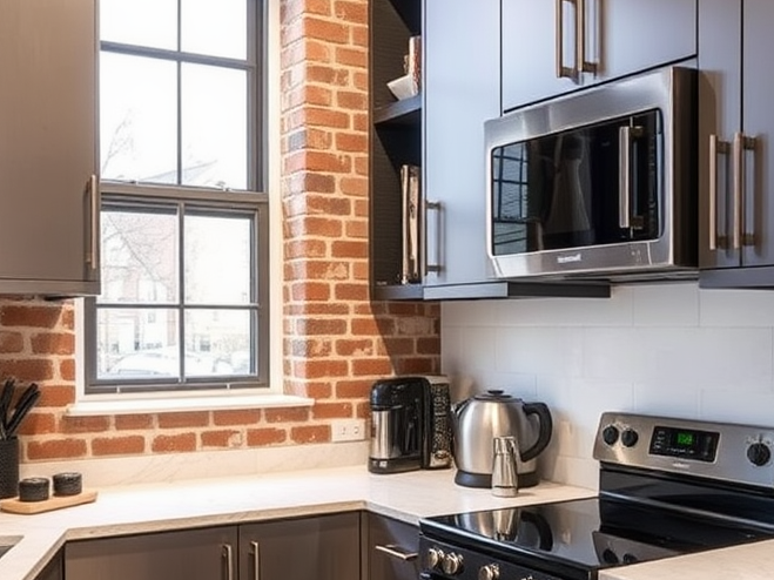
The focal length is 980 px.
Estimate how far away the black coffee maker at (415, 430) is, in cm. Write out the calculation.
Opposite edges: (409, 375), (409, 471)
True size ~ 31.1 cm
Size in the image = 471 - 375 = 96 px
Distance = focal length * true size / size in the image = 980 * 31.1 / 96 = 317.5 cm
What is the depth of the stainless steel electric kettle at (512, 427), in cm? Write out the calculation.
Opposite edges: (453, 438), (551, 438)
True size ~ 29.2 cm
Size in the image = 551 - 453 = 98 px
Distance = focal length * true size / size in the image = 980 * 29.2 / 98 = 292.0 cm
